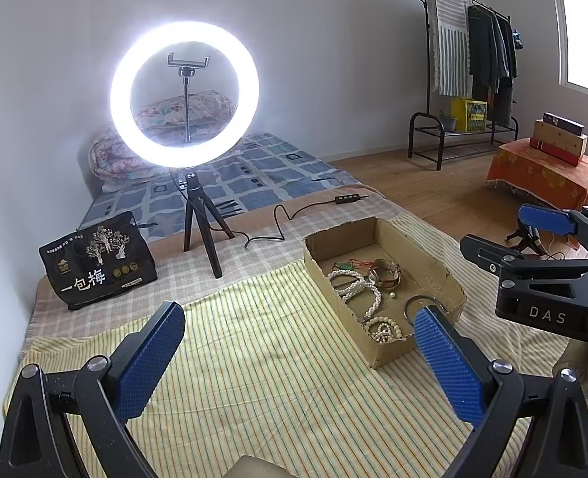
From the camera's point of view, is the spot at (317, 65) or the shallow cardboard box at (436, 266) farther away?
The spot at (317, 65) is farther.
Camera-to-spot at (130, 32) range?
Close to 103.3 centimeters.
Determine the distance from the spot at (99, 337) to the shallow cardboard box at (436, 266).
That's roughly 58.5 centimeters.
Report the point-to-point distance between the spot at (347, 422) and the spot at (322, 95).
About 188.0 centimeters.
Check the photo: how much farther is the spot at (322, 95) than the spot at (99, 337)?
The spot at (322, 95) sits 134.4 centimeters further back.
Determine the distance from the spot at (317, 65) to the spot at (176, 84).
Approximately 92.3 centimeters.
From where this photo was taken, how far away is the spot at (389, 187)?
157.7 centimeters, roughly.
